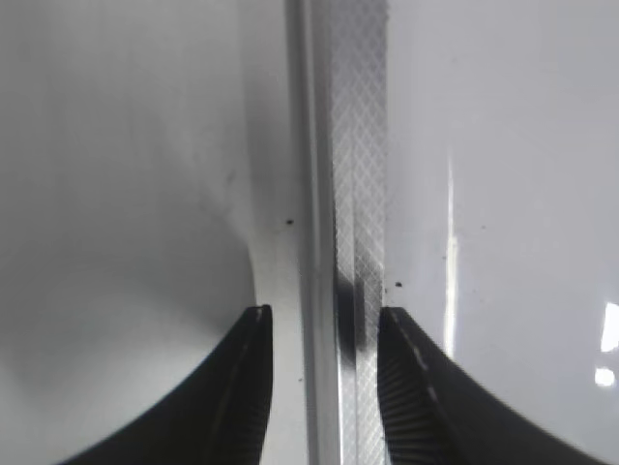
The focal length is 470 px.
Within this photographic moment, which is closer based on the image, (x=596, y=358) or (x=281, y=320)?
(x=281, y=320)

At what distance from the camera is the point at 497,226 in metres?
0.141

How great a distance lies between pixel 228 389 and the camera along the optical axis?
81 mm

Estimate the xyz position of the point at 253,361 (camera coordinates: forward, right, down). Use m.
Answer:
(0.091, -0.011, 0.028)

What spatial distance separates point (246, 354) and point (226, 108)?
0.180 ft

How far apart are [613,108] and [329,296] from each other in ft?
0.349

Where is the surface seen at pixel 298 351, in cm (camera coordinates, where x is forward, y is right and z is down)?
(13.3, -0.3, 3.7)

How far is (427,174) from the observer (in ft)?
0.422

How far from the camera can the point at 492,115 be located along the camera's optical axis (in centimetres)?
13.3

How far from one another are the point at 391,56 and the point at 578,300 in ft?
0.351

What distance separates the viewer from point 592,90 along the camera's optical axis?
0.144 metres

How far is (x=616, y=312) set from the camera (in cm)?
17.1

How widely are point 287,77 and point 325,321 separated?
0.065 meters

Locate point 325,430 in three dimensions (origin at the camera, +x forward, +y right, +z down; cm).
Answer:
(14.1, 0.5, 6.3)

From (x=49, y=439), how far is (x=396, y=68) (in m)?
0.124

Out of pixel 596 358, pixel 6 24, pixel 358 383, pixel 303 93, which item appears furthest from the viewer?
pixel 596 358

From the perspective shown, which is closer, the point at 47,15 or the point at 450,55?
the point at 47,15

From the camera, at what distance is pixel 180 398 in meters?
0.078

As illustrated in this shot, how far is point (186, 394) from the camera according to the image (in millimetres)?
80

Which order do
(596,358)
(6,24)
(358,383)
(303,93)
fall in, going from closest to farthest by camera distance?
(6,24) → (303,93) → (358,383) → (596,358)

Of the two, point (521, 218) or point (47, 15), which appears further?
point (521, 218)

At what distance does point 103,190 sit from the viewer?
0.345ft

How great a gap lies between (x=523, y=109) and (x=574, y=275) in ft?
0.198
